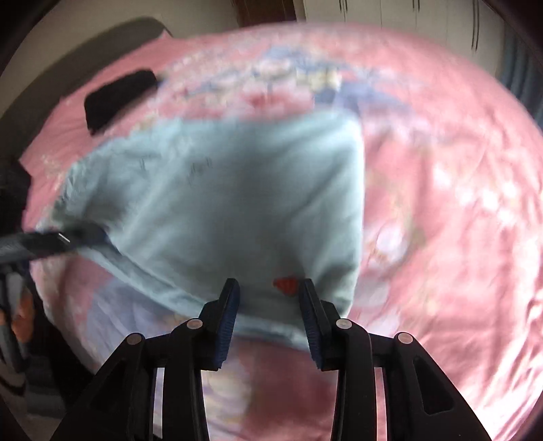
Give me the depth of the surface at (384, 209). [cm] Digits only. 13.3
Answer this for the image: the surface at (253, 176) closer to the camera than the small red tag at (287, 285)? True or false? False.
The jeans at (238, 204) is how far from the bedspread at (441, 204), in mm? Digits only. 158
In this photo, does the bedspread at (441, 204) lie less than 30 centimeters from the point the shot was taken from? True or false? True.
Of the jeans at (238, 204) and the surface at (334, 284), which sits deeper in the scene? jeans at (238, 204)
